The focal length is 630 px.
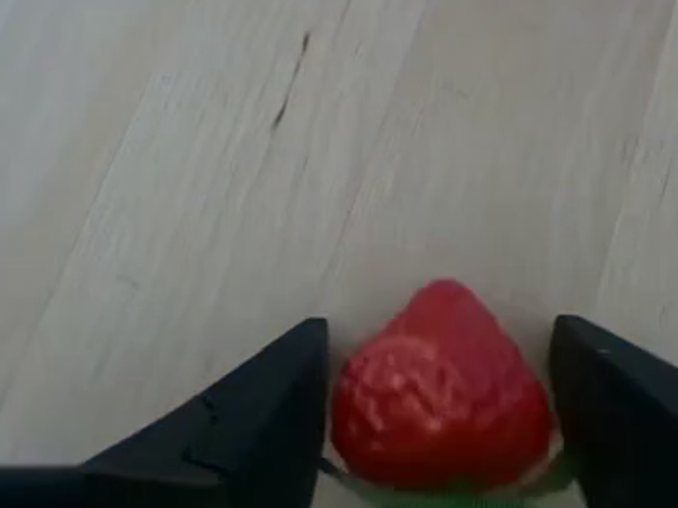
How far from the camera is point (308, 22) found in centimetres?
12.7

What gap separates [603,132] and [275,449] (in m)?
0.088

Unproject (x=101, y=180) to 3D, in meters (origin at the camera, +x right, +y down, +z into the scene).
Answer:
(-0.046, -0.014, 0.123)

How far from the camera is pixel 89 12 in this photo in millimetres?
130

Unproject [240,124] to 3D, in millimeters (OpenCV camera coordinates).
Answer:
(-19, -25, 123)

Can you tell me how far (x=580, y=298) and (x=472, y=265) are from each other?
2.1 centimetres

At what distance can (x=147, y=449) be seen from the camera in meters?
0.064

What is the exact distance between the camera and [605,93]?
121mm

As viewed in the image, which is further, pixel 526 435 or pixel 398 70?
pixel 398 70

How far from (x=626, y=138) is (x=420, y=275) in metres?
0.049

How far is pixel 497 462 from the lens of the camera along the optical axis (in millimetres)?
92

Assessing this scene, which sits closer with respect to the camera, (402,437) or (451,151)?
(402,437)

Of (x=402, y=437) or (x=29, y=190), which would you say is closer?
(x=402, y=437)

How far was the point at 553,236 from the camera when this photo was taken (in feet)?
0.380

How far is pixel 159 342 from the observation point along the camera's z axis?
0.118 metres

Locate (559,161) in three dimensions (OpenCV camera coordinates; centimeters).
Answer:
(4.3, -1.8, 11.9)

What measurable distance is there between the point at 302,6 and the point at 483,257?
0.207 ft

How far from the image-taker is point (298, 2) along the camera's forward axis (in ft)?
0.420

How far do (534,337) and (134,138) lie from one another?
8.4cm

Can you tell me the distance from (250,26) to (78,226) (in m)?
0.052

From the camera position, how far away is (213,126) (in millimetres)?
124
